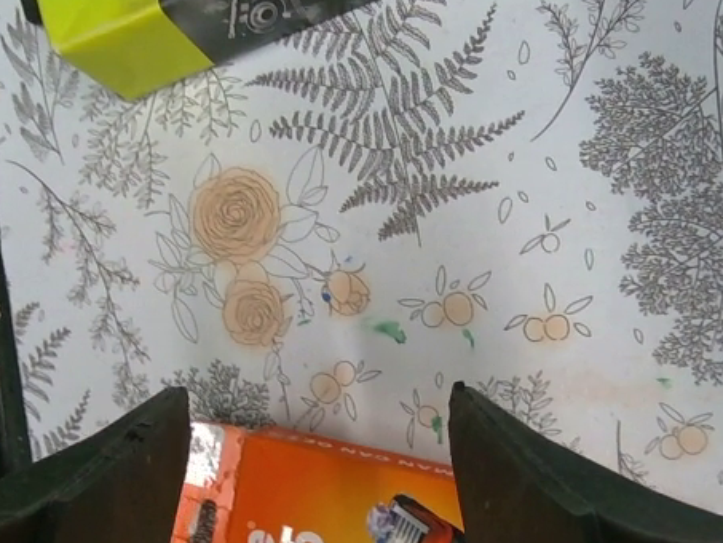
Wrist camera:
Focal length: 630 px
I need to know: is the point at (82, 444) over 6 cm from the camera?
yes
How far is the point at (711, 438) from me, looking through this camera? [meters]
about 0.225 m
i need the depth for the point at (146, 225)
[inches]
about 10.5 in
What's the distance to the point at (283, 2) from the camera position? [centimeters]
about 23.9 cm
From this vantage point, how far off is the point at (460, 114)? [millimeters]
about 249 mm
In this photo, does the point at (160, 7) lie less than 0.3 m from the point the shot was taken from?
yes
